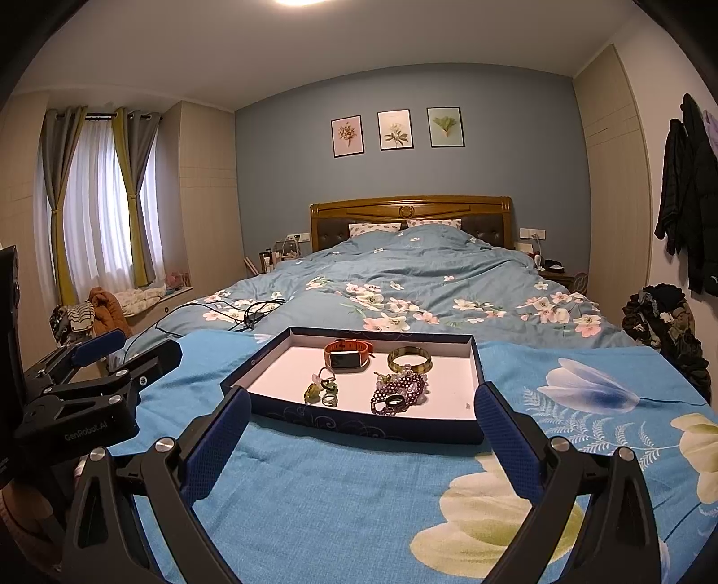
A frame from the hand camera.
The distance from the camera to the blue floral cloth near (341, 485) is 19.7 centimeters.
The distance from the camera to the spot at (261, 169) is 251.9 centimeters.
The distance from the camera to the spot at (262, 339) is 48.0 centimeters.
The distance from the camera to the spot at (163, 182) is 197.3 centimeters.
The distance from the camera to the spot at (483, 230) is 205.3 centimeters.
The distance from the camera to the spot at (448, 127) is 191.0 centimeters.
